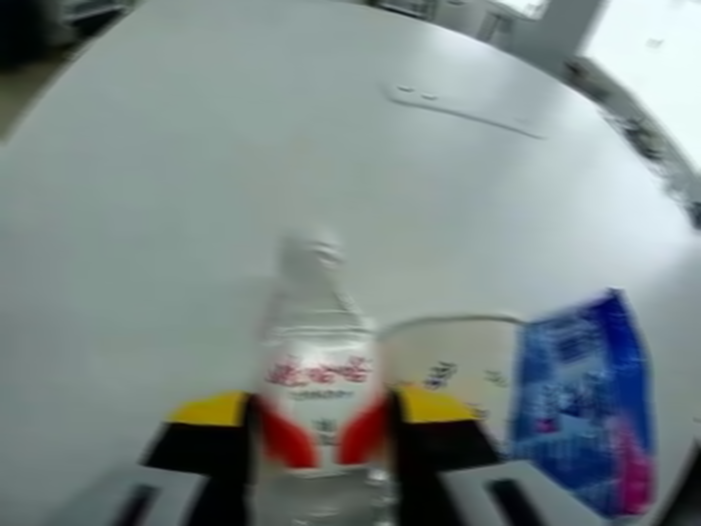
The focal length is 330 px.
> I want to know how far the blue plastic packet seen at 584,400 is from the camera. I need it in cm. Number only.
11.3
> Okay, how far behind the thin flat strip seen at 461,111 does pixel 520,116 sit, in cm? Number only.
7.9
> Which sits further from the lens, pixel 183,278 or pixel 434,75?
pixel 434,75
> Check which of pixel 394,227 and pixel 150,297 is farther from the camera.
pixel 394,227
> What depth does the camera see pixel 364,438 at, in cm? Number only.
9.7
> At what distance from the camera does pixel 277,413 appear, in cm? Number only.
9.6
